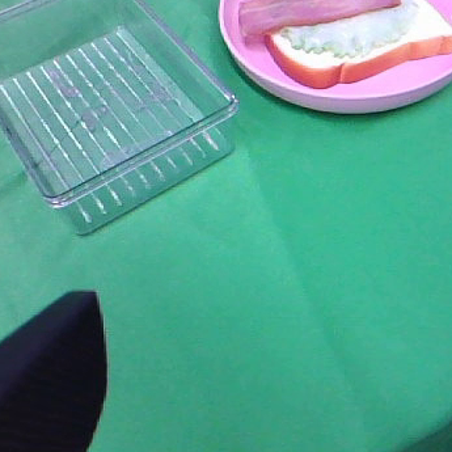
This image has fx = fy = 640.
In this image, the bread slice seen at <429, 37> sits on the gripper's right.
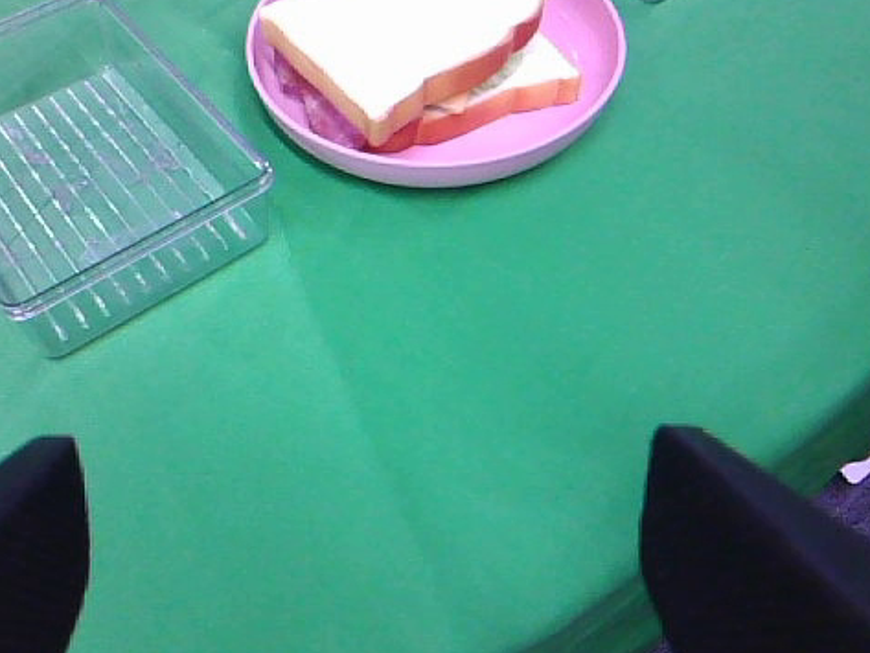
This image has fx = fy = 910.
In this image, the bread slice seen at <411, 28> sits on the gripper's right.
